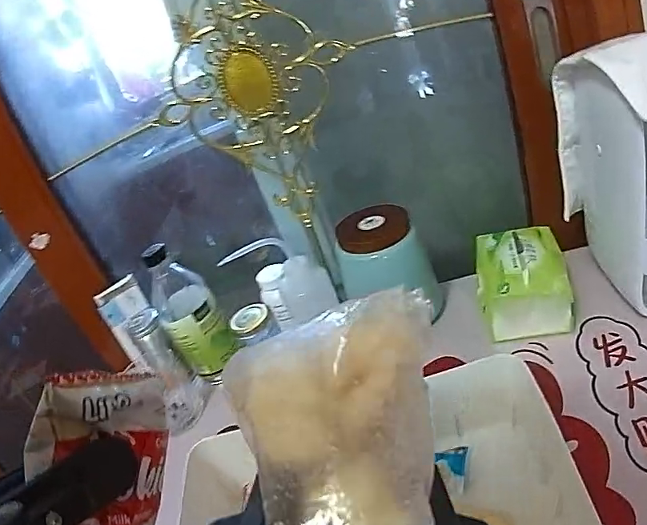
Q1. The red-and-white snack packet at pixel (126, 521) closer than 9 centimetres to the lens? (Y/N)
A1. N.

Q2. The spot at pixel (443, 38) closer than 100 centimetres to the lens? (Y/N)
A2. Y.

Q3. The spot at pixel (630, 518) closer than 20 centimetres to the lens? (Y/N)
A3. N.

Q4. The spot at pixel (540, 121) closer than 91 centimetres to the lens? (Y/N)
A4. Y.

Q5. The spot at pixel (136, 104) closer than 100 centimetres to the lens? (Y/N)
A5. Y.

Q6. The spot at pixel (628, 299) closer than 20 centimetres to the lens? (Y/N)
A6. N.

